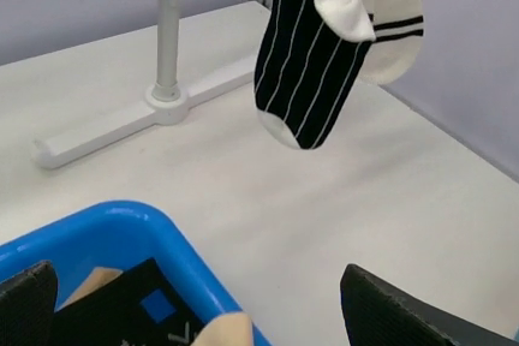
**Could you estimate how far the black sock at pixel (306, 70) is from the fingertips of the gripper? Tell me briefly.**
From the fingertips, the distance to the black sock at pixel (306, 70) comes to 0.230 metres.

